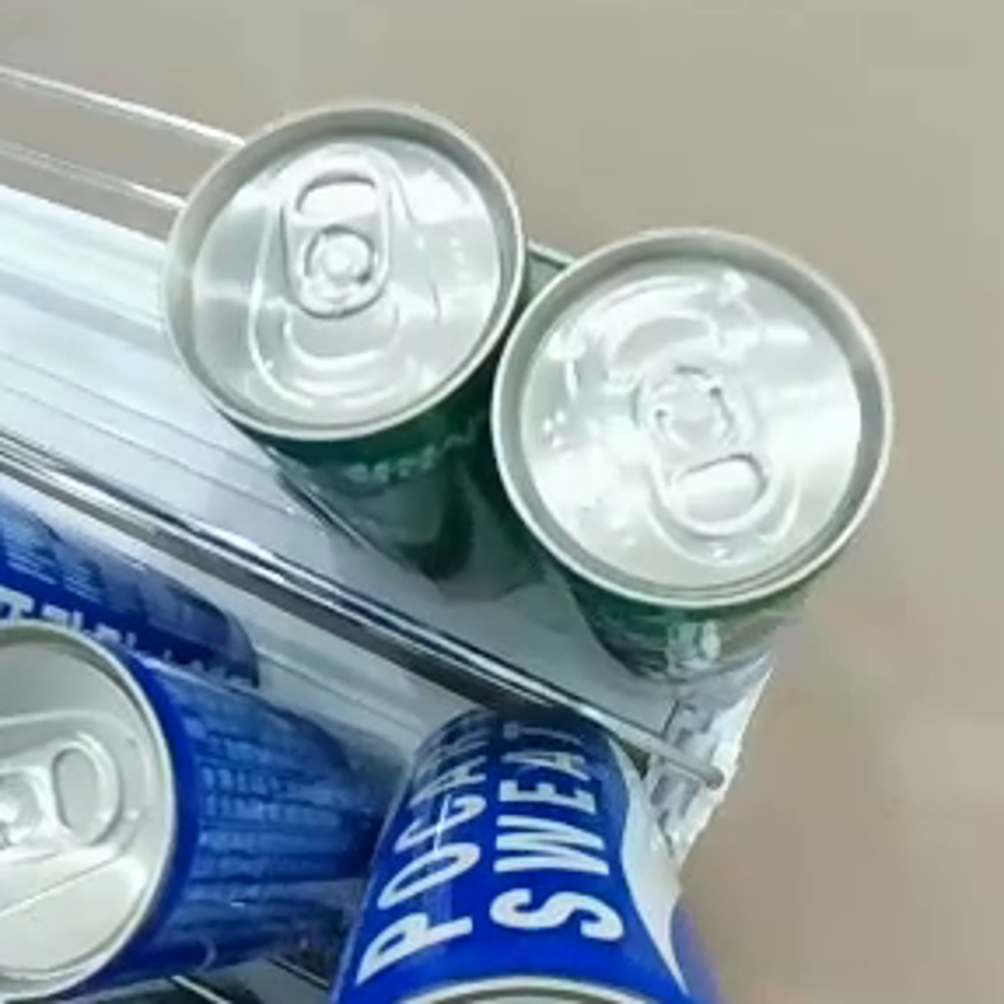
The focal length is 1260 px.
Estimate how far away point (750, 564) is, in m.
0.160
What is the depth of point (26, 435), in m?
0.316
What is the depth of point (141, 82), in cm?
33.1
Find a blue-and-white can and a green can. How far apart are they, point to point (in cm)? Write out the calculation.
Blue-and-white can: at (92, 820), depth ≈ 16.1 cm
Green can: at (351, 253), depth ≈ 16.8 cm
Gap in the image plane ≈ 8.6 cm
Depth gap = 16.8 - 16.1 = 0.7 cm
Straight-line distance = √(gap in the image plane² + depth gap²) = √(8.6² + 0.7²) = 8.6 cm
